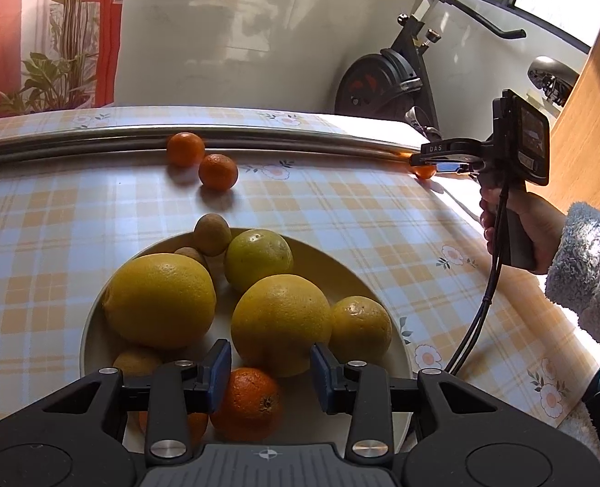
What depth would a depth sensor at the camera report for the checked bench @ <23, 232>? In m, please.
0.214 m

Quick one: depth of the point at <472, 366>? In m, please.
0.254 m

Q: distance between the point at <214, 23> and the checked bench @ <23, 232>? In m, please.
1.300 m

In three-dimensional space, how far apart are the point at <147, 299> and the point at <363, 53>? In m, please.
1.687 m

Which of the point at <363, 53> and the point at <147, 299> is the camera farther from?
The point at <363, 53>

